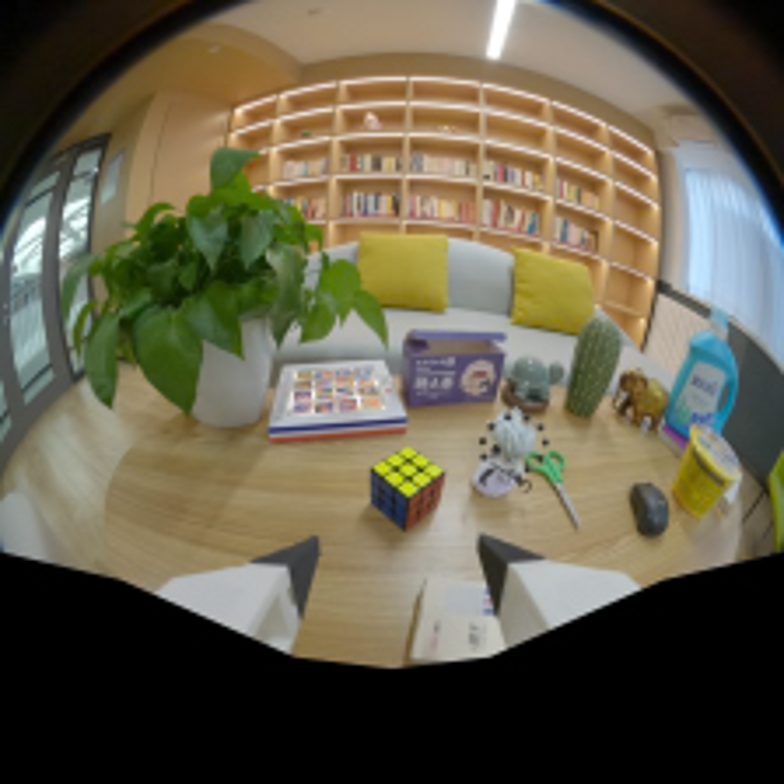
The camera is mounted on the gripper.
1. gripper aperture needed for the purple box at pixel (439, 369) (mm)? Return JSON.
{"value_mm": 106}
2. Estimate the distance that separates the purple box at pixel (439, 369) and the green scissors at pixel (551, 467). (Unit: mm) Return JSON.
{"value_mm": 217}
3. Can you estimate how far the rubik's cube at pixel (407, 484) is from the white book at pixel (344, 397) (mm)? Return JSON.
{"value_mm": 214}
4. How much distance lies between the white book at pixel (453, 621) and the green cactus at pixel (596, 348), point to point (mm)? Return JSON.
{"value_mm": 441}
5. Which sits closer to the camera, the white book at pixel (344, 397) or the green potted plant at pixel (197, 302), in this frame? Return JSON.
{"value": "green potted plant"}
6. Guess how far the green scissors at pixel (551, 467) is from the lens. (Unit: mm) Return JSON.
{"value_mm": 359}
